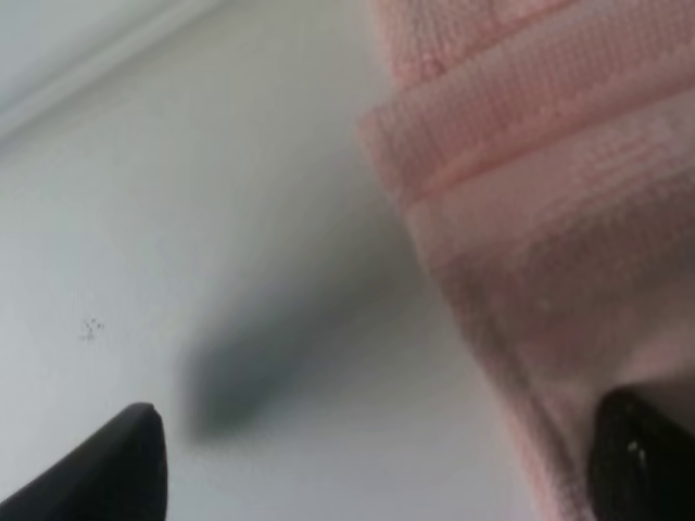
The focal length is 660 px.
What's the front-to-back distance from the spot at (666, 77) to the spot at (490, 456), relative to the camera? 2.1 cm farther.
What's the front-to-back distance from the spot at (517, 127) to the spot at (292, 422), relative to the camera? 2.0 cm farther.
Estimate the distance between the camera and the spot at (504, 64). Its depth is about 10.5 cm.
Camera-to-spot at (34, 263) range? Depth: 12.4 cm.
